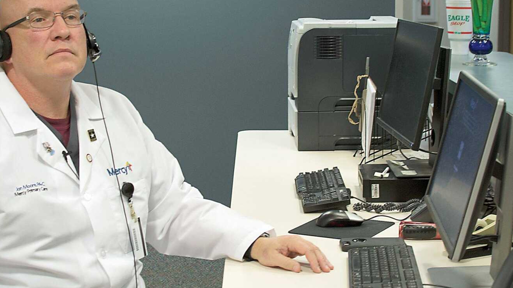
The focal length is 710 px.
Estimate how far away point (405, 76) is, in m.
2.12
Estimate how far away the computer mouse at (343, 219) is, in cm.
189.5
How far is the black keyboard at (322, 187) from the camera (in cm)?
213.9
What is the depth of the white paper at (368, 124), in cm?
224.6
